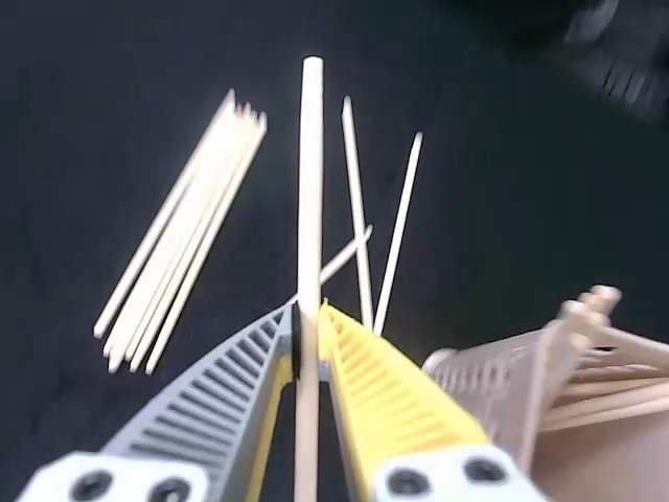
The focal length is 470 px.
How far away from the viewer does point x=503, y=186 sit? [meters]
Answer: 0.367
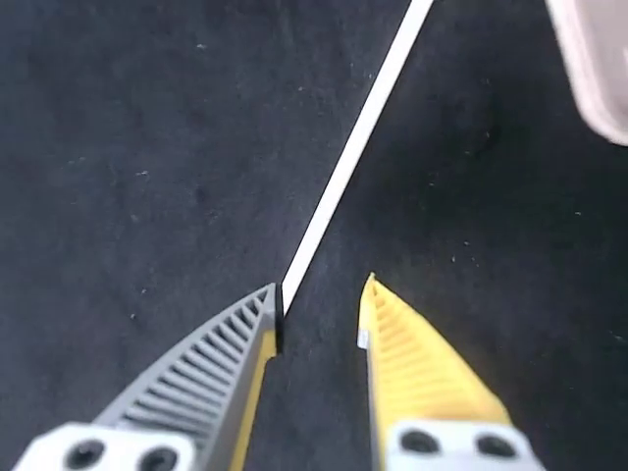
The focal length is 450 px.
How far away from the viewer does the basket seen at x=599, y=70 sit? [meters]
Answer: 0.126
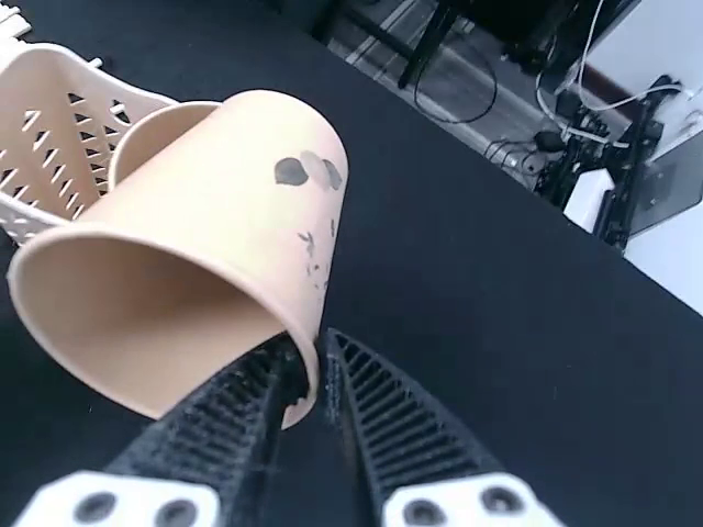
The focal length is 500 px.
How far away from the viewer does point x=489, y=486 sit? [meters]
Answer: 0.079
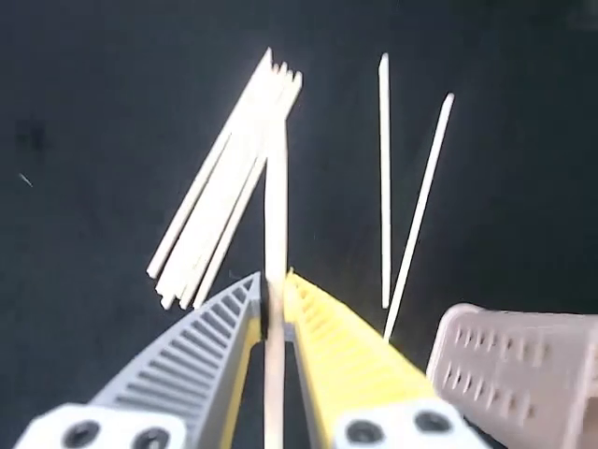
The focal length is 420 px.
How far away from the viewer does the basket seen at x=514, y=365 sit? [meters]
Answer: 0.213
